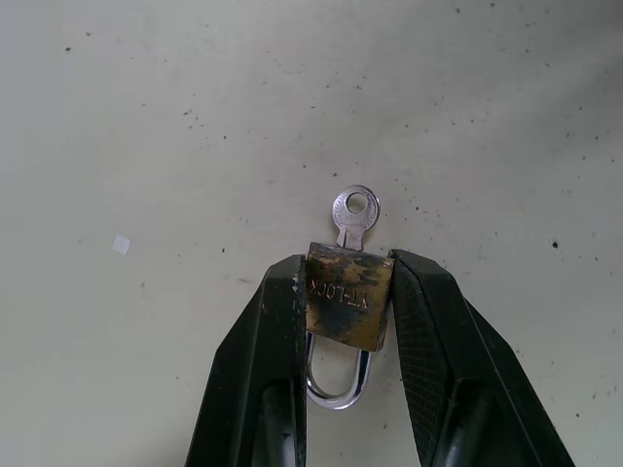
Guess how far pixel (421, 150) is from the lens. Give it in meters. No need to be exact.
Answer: 0.11 meters
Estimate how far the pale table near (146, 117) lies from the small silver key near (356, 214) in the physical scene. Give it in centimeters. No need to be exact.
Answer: 7 centimeters
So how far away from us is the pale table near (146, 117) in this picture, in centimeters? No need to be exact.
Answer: 12 centimeters
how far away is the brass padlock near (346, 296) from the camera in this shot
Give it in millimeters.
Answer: 95 millimeters
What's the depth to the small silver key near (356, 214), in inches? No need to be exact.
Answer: 4 inches
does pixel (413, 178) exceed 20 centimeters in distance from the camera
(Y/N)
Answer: N
